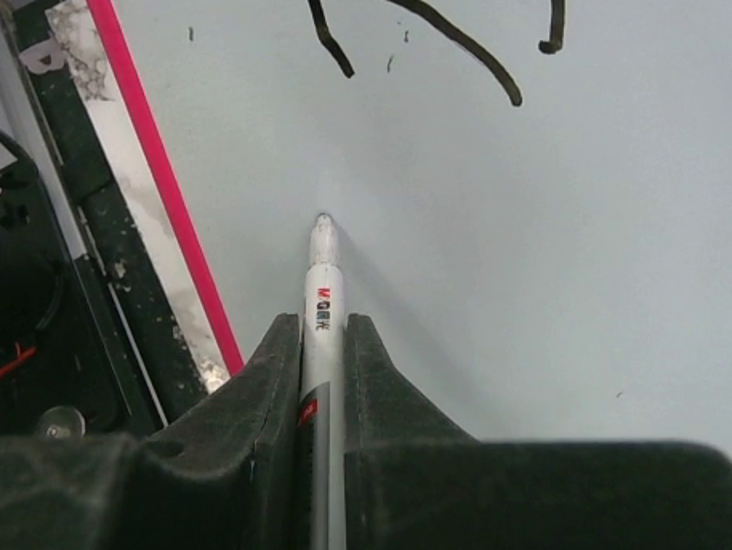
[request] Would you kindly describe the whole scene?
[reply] A dark gripper holds a white pen-like marker with its tip pointing toward a pale, smooth surface. Several black strokes are drawn near the top of that surface, and a pinkish-red strip runs along its left side. Beyond the strip, there is a worn whitish edge and some dark equipment.
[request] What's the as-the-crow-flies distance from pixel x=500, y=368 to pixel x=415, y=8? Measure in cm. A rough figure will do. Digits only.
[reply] 12
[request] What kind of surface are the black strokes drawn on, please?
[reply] A smooth, pale whiteboard-like surface
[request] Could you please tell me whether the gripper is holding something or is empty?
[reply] The gripper is closed around a white pen-like marker.
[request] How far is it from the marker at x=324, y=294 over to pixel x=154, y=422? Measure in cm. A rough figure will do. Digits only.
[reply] 23
